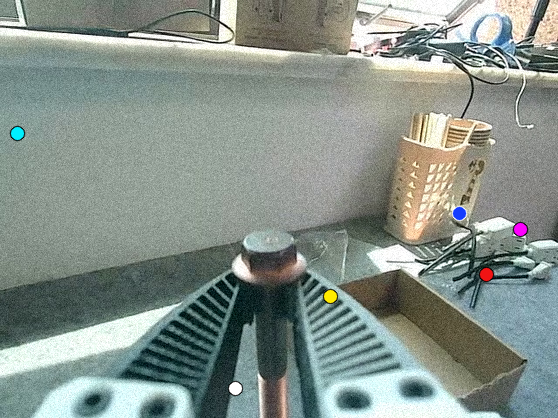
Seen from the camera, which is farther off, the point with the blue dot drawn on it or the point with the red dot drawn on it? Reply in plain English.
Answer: Given the point with the blue dot drawn on it and the point with the red dot drawn on it, the farther one from the lens is the point with the blue dot drawn on it.
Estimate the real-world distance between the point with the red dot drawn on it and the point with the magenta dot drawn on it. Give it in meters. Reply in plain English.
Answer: Measured in 3D, the distance from the point with the red dot drawn on it to the point with the magenta dot drawn on it is 0.547 m.
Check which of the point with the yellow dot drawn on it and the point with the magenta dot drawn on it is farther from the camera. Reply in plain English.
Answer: Comparing how far the point with the yellow dot drawn on it and the point with the magenta dot drawn on it are from the camera, the farther is the point with the magenta dot drawn on it.
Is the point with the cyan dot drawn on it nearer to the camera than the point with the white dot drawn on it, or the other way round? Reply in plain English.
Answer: The point with the white dot drawn on it and the point with the cyan dot drawn on it differ in depth, and the closer of them is the point with the white dot drawn on it.
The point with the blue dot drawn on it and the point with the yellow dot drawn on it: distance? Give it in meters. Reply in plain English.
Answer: A straight line from the point with the blue dot drawn on it to the point with the yellow dot drawn on it would be 0.632 m long.
